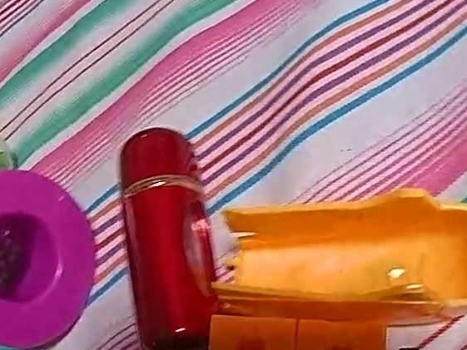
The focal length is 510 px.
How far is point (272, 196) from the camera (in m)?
0.156
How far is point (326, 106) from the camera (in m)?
0.161
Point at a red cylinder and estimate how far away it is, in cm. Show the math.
Position in the image: (171, 258)
Edge pixels: (126, 248), (211, 238)
Size in the image = √((211 − 126)² + (248 − 238)²) = 86 px
True size ≈ 2.5 cm
Distance from the camera = focal length × true size ÷ size in the image = 510 × 2.5 ÷ 86 = 14.8 cm
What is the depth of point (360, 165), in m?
0.151
